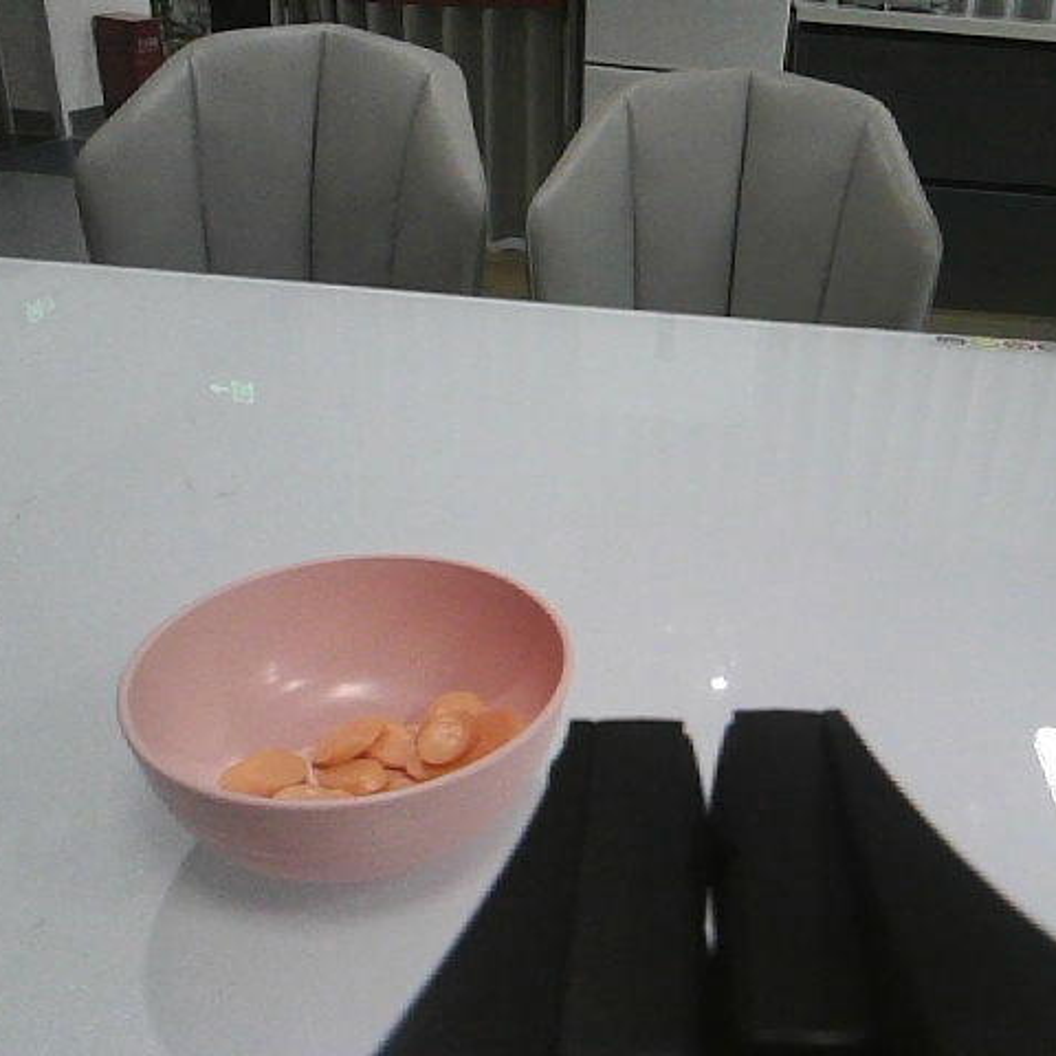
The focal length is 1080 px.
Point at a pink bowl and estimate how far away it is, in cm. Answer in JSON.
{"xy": [304, 647], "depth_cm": 38.5}
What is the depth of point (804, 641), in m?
0.472
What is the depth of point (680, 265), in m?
1.275
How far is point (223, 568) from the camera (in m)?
0.496
